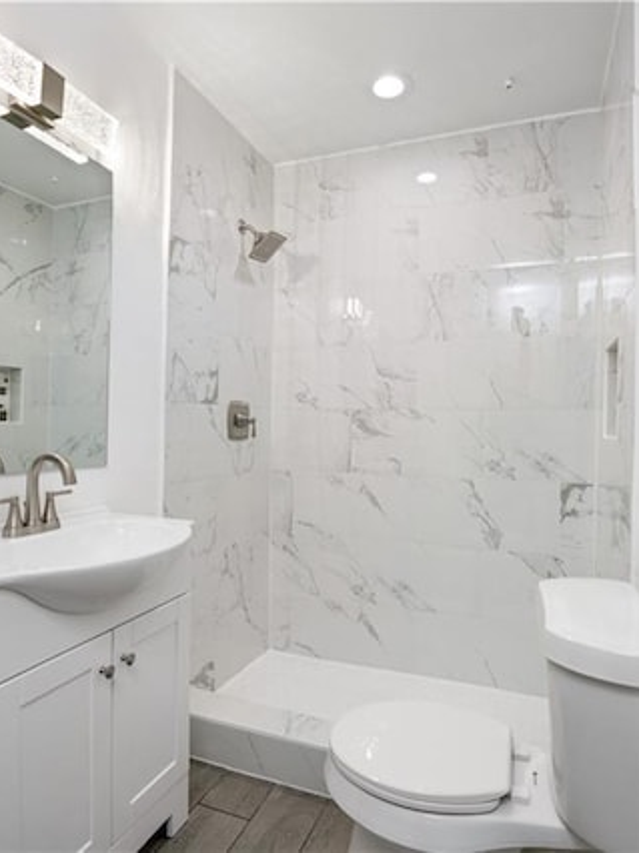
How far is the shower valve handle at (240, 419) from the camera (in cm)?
244.5
